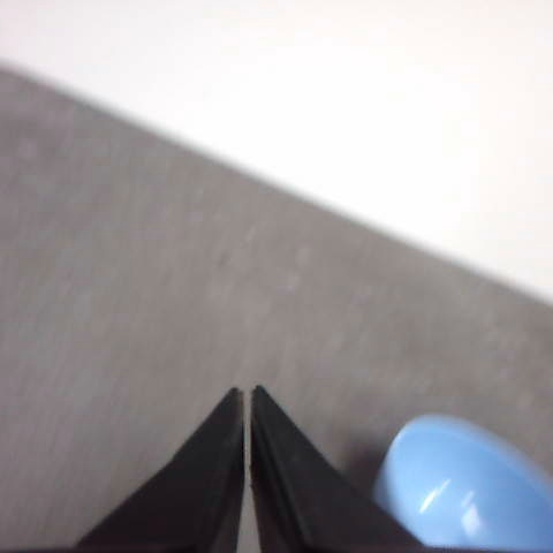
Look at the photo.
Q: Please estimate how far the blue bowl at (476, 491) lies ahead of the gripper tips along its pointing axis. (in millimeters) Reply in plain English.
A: The forward offset of the blue bowl at (476, 491) from the gripper's fingertips along the gripper's pointing direction is 153 millimeters.
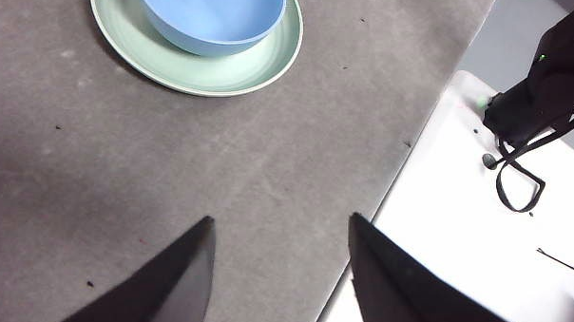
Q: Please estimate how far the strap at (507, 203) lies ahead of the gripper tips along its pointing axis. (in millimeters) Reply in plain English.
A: The forward offset of the strap at (507, 203) from the gripper's fingertips along the gripper's pointing direction is 300 millimeters.
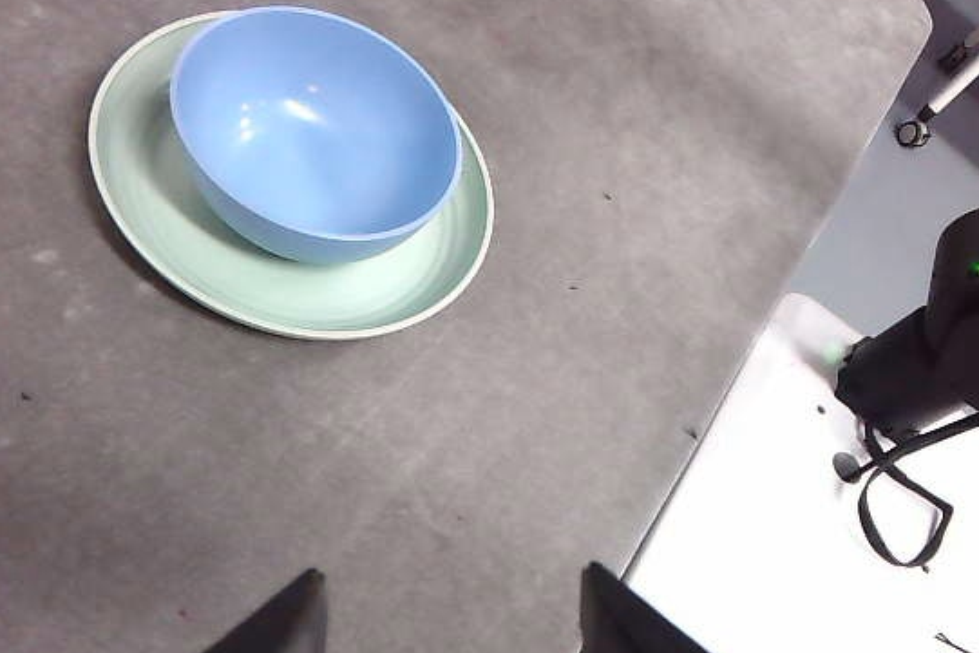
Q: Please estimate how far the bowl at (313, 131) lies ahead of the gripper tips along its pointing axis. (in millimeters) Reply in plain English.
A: The forward offset of the bowl at (313, 131) from the gripper's fingertips along the gripper's pointing direction is 358 millimeters.
